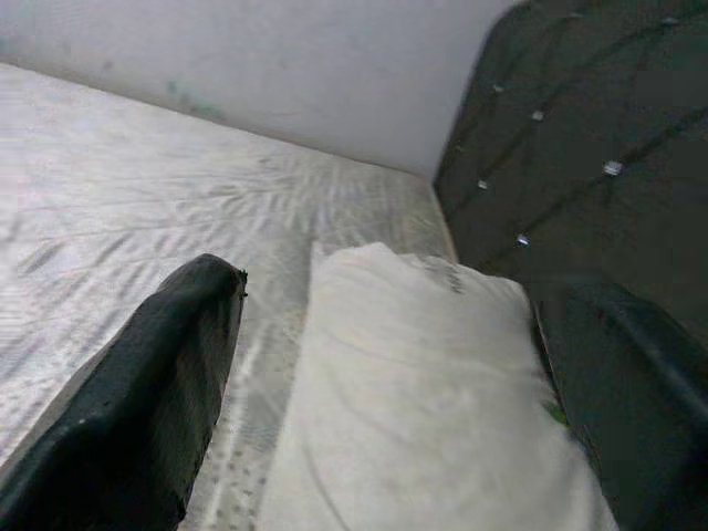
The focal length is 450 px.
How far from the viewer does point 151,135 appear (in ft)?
3.744

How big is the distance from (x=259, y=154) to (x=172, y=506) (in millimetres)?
1210

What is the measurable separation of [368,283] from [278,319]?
0.175 meters

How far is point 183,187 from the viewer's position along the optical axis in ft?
3.141

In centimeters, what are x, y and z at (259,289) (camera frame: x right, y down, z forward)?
(-15.5, 4.7, 74.5)

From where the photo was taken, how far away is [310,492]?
14.38 inches

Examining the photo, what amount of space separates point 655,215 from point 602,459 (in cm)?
47.8

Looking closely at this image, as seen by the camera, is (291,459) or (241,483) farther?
(241,483)

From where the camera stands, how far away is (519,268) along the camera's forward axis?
0.715 meters

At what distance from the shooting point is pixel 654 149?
1.617 ft

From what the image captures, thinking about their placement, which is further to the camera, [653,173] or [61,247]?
[61,247]

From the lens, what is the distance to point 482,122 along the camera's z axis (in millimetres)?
1046

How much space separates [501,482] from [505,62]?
91.0 centimetres

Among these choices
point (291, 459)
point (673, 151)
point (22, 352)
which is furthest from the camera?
point (22, 352)

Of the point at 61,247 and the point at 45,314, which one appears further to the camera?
the point at 61,247

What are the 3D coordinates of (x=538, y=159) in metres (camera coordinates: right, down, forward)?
(0.303, -0.165, 0.738)

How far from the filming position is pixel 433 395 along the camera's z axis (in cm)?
42.2

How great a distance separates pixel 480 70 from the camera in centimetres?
116.3

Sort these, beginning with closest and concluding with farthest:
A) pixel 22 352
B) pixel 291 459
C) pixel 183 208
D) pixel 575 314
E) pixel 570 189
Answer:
pixel 575 314 → pixel 291 459 → pixel 22 352 → pixel 570 189 → pixel 183 208

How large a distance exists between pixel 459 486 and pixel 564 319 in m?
0.312

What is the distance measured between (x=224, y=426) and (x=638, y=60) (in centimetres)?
67.9

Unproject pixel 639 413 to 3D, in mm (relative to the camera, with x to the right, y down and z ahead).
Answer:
(44, 24, 70)

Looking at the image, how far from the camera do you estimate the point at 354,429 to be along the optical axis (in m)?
0.398
